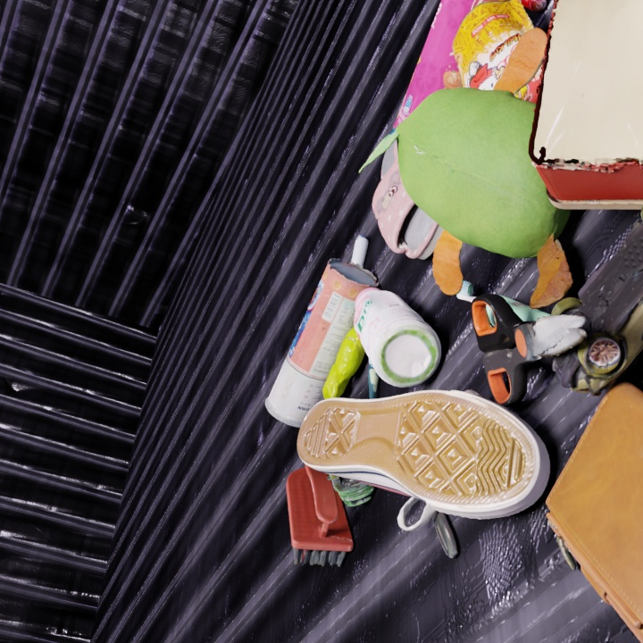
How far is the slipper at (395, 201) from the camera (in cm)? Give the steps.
Opposite edges: (382, 156), (432, 252)
Actual span across the line of sight ≈ 12.7 cm
Span in the image = sqrt((432 - 382)^2 + (252 - 156)^2) = 108 px
Focal length ≈ 820 px
Depth = focal length * actual span / span in the image = 820 * 12.7 / 108 = 96.4 cm
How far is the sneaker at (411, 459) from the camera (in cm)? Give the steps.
Opposite edges: (304, 464), (543, 442)
Actual span across the line of sight ≈ 19.0 cm
Span in the image = sqrt((543 - 304)^2 + (464 - 442)^2) = 240 px
Depth = focal length * actual span / span in the image = 820 * 19.0 / 240 = 64.9 cm
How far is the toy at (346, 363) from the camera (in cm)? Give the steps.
Opposite edges: (355, 328), (325, 398)
Actual span across the line of sight ≈ 9.2 cm
Span in the image = sqrt((355 - 325)^2 + (398 - 328)^2) = 76 px
Depth = focal length * actual span / span in the image = 820 * 9.2 / 76 = 99.3 cm
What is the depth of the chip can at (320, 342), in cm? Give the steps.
Opposite edges: (356, 266), (281, 422)
Actual span across the line of sight ≈ 22.1 cm
Span in the image = sqrt((356 - 281)^2 + (422 - 266)^2) = 173 px
Depth = focal length * actual span / span in the image = 820 * 22.1 / 173 = 104.8 cm
